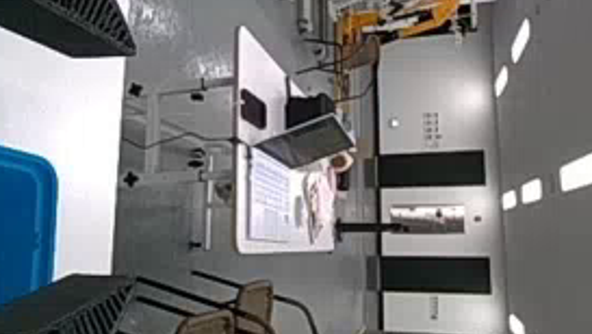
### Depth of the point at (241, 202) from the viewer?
It's 45.9 in away.

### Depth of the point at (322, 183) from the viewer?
It's 77.2 in away.

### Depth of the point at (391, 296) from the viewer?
It's 335.2 in away.

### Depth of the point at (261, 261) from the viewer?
It's 129.2 in away.

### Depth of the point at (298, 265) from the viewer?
It's 163.7 in away.

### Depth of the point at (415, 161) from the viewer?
It's 327.0 in away.

